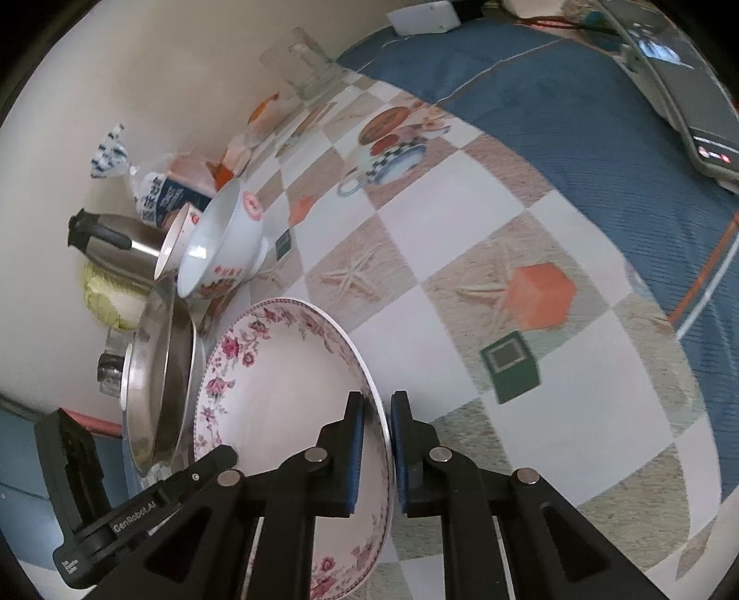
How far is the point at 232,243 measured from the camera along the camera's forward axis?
0.179m

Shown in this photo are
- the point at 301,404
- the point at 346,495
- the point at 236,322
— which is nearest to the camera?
the point at 346,495

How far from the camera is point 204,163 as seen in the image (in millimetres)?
363

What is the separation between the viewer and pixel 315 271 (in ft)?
0.610

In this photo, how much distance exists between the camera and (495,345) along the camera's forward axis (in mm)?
110

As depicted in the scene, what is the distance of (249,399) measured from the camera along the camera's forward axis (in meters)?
0.187

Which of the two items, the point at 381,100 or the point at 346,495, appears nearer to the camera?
the point at 346,495

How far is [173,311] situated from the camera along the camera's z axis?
19.6cm

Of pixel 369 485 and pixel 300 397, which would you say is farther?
pixel 300 397

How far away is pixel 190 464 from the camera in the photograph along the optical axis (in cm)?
24.1

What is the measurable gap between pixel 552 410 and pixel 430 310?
0.234ft

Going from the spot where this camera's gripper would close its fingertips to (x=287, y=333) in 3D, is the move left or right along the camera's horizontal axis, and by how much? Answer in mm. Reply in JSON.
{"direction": "left", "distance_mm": 54}

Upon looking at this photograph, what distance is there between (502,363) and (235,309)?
230 mm

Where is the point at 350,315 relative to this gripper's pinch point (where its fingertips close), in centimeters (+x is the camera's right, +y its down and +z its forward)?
(-1.5, -4.2, 2.8)

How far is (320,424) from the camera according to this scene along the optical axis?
0.146m

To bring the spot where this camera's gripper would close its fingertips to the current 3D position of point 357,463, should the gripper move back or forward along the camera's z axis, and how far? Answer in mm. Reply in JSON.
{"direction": "back", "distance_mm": 50}

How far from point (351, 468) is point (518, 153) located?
168 mm

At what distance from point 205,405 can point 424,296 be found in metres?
0.183

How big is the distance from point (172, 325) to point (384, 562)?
0.738 ft

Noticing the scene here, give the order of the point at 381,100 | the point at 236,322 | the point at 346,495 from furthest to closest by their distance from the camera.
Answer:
1. the point at 381,100
2. the point at 236,322
3. the point at 346,495

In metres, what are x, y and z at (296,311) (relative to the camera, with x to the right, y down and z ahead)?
(-0.042, -0.007, 0.150)

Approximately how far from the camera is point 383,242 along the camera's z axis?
158 millimetres

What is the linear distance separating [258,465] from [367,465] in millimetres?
100

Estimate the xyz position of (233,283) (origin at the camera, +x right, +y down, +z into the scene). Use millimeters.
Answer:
(-113, -34, 206)

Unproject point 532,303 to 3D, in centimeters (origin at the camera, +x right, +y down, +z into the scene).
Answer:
(6.5, -0.9, 10.4)

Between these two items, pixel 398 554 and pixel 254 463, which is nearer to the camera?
pixel 398 554

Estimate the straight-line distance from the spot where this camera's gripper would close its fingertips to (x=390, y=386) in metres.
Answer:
0.010
